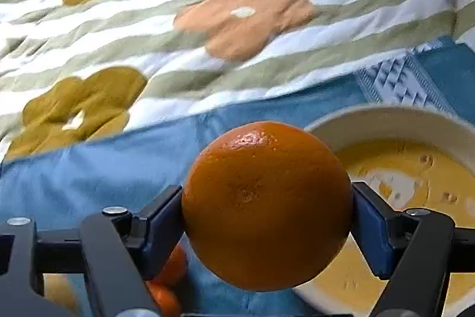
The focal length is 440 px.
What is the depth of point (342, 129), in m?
0.376
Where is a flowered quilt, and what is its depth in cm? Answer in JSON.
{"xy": [138, 37], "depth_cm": 89.2}
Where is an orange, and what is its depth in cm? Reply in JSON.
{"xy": [267, 194], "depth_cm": 12.1}
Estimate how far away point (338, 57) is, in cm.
80.0
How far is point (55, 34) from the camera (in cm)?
97.4
